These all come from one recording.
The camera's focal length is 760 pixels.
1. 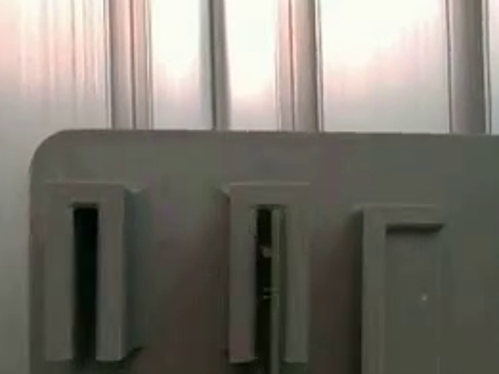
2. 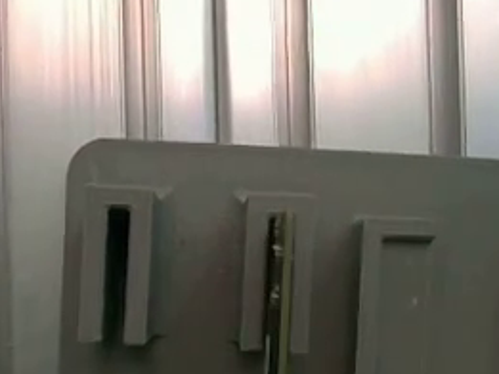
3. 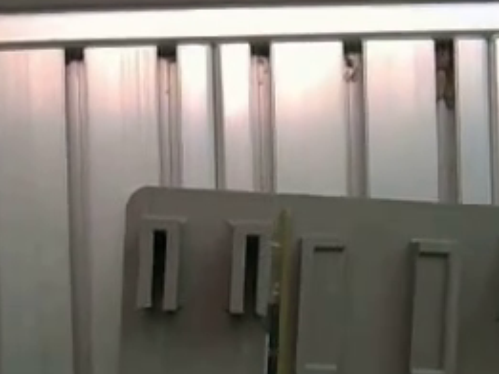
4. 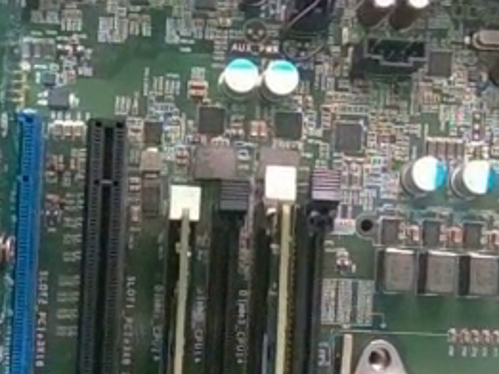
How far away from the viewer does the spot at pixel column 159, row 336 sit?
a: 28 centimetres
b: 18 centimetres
b: 18 centimetres
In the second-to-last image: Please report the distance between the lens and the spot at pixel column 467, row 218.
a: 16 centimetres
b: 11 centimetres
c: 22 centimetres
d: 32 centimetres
d: 32 centimetres
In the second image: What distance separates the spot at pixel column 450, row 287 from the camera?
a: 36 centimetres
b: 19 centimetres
b: 19 centimetres
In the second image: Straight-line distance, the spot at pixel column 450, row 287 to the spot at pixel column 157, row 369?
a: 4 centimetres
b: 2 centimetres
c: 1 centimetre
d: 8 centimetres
d: 8 centimetres
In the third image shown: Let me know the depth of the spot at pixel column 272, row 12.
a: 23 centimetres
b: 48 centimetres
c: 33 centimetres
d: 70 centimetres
c: 33 centimetres
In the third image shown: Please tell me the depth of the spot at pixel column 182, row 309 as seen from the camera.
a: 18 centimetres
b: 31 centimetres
b: 31 centimetres
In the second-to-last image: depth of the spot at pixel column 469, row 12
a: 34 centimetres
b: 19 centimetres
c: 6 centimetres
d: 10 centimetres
a: 34 centimetres
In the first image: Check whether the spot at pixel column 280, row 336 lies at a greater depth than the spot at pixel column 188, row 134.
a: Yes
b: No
b: No
